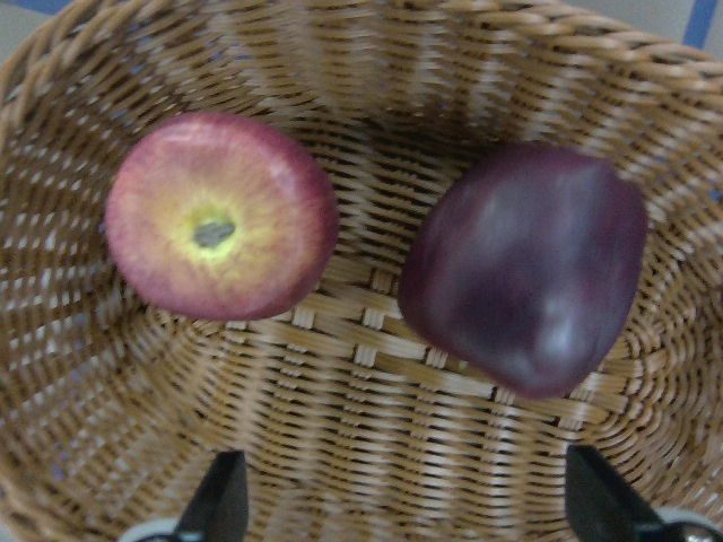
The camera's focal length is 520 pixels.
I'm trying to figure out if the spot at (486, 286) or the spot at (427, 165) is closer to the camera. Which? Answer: The spot at (486, 286)
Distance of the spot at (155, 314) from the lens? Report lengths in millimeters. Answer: About 226 mm
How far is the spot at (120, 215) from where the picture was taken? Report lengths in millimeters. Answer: About 161 mm
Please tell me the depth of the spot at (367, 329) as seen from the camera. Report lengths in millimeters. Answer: About 223 mm
